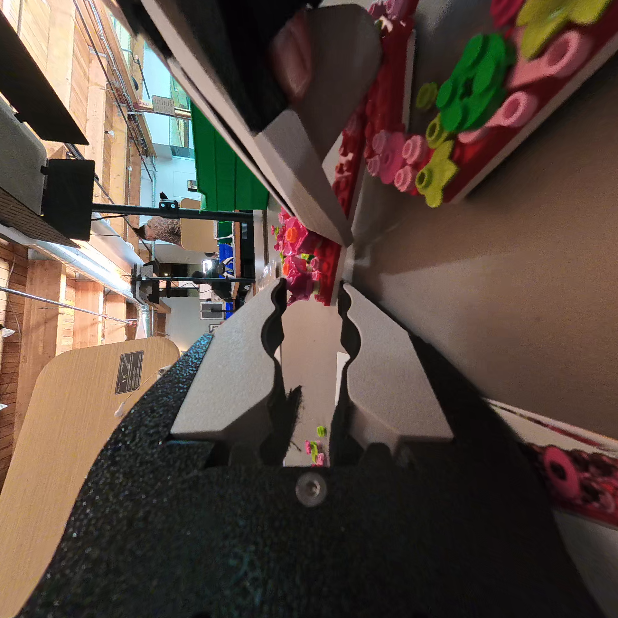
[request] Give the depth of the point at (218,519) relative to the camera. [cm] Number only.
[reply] 4.5
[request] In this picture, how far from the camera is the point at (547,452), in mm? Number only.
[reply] 59
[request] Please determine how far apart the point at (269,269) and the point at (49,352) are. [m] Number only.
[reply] 4.749
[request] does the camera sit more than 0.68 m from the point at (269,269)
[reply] no
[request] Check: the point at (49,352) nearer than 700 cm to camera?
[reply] yes
